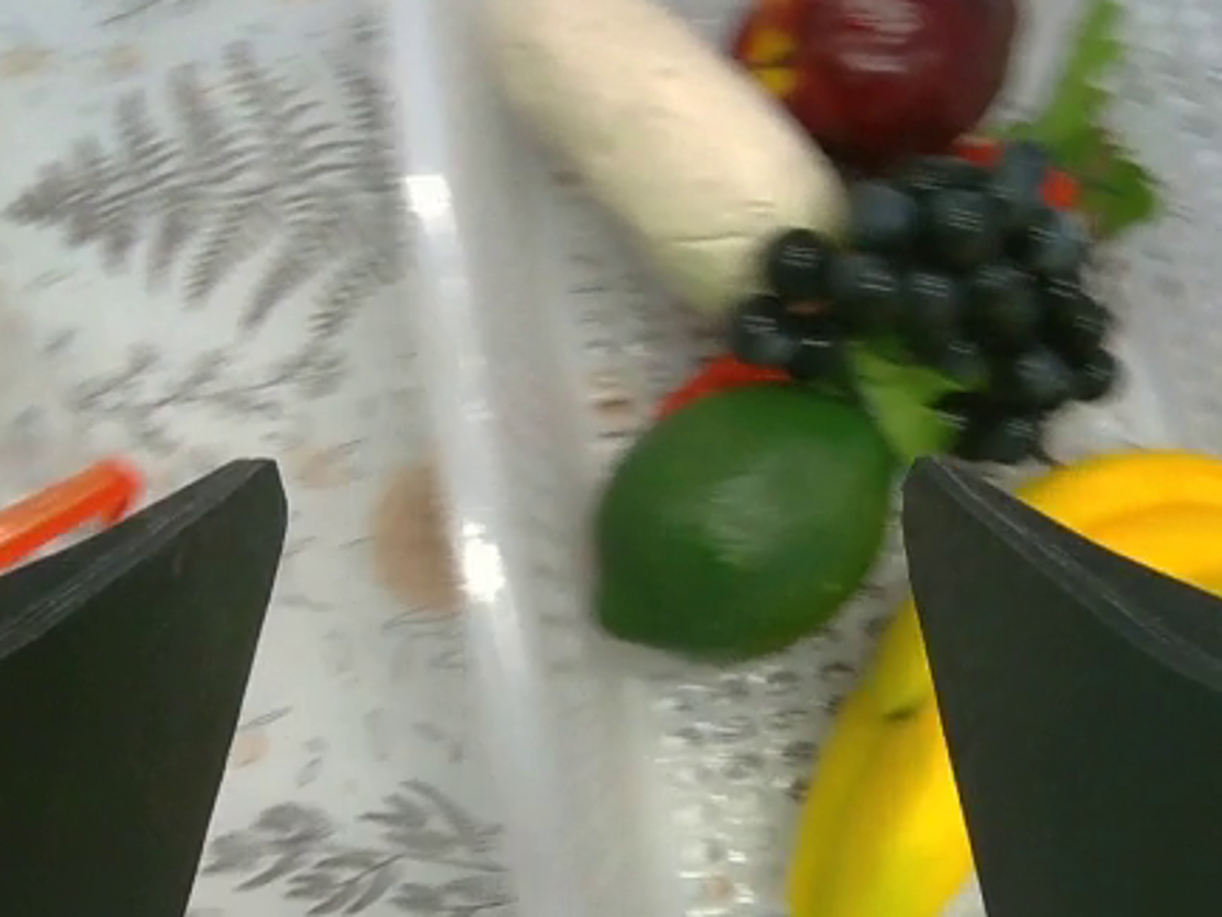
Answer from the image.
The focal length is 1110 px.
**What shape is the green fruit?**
Oval, with a slightly pointed end

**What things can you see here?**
I can see a green lime-like fruit, dark grapes, a dark red round fruit, a long pale vegetable-like item, yellow banana-like fruit, an orange item, and two dark gripper fingers.

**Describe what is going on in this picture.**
Two dark gripper fingers reach over a pale surface printed with grey fern and leaf patterns. Between and beyond them is a cluster of what look like toy or real fruits and vegetables, including a green lime-like fruit, dark grapes and something yellow like bananas. The picture is a bit blurry, and a shiny clear or whitish edge runs down the middle.

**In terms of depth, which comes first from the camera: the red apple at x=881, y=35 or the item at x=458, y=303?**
The item at x=458, y=303.

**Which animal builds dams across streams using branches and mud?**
The beaver

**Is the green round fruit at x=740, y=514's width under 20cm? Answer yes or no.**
Yes.

